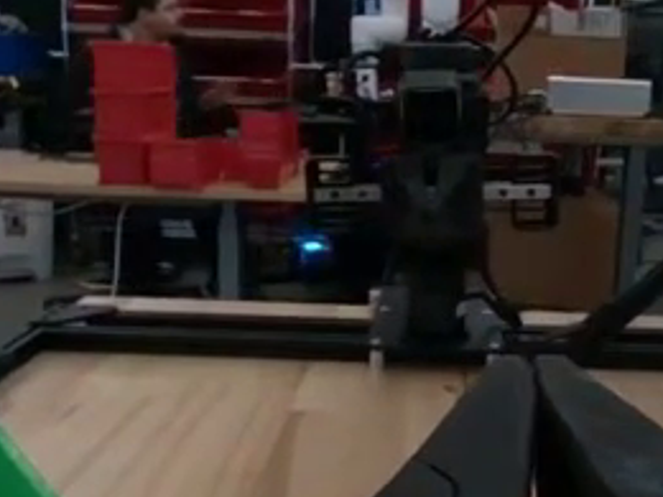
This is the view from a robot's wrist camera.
the spot at pixel <567, 131> camera range ... 236cm.
the spot at pixel <172, 490> camera depth ... 54cm.
depth of the spot at pixel <276, 118> ... 260cm.
depth reading for the spot at pixel <626, 115> ... 239cm.
depth of the spot at pixel <75, 26> ... 471cm.
the spot at pixel <409, 207> range from camera ... 60cm.
camera depth of the spot at pixel <240, 304> ... 94cm.
